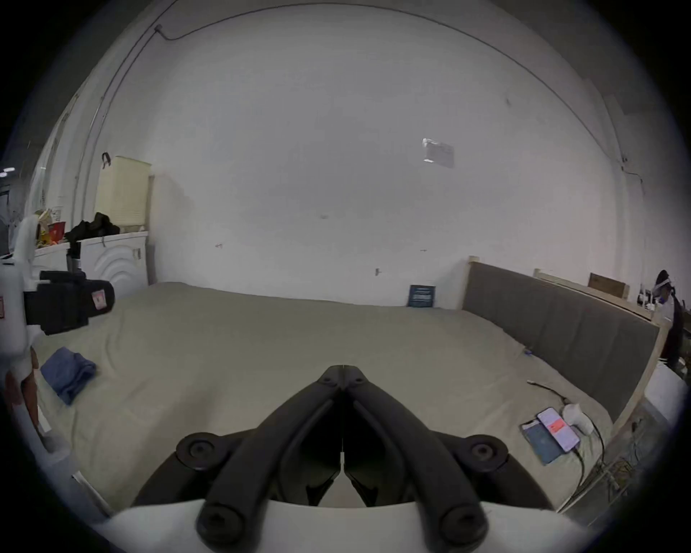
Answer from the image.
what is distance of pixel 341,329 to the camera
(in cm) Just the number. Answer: 78.8
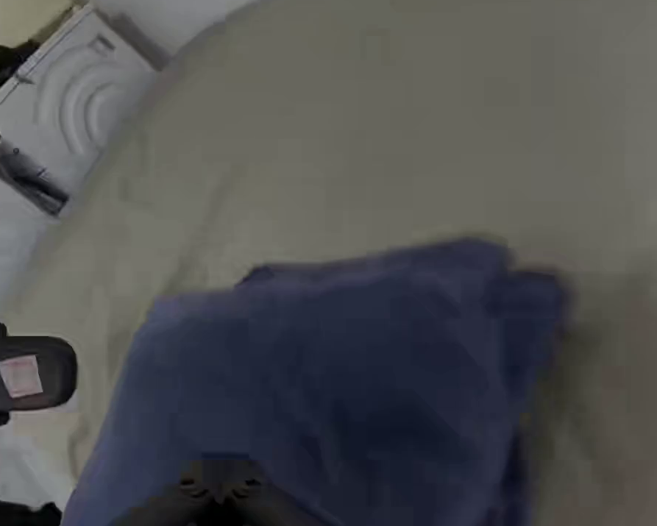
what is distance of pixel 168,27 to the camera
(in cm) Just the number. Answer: 121.3
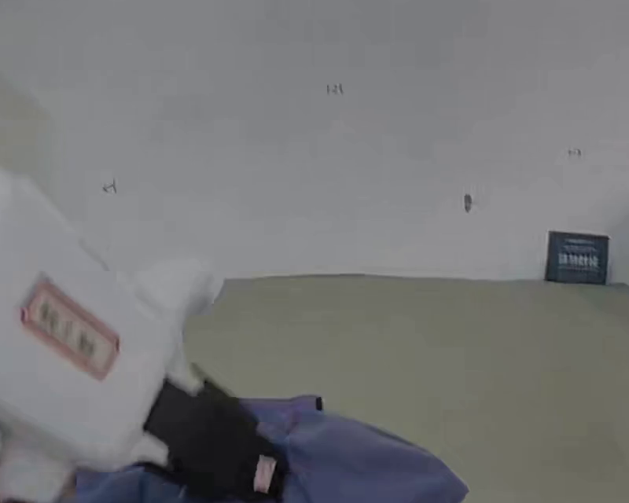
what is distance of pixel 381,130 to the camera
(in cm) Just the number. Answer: 108.6
